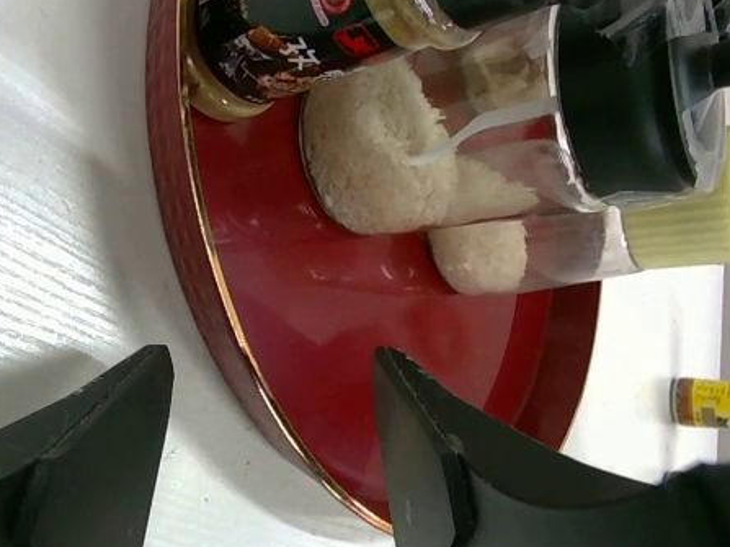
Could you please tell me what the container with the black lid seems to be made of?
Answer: Clear plastic or glass
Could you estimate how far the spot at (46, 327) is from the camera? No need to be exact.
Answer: 139 mm
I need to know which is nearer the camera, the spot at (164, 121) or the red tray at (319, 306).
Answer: The spot at (164, 121)
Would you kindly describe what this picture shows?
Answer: A black two-fingered gripper is held over a round red tray with a gold rim, which holds a dark-labelled jar and clear containers of a pale, grainy substance, with a small yellow-labelled container off to the right on a white surface.
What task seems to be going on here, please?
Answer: The gripper seems to be reaching toward a tray of seasoning containers, perhaps to pick one up or put one down.
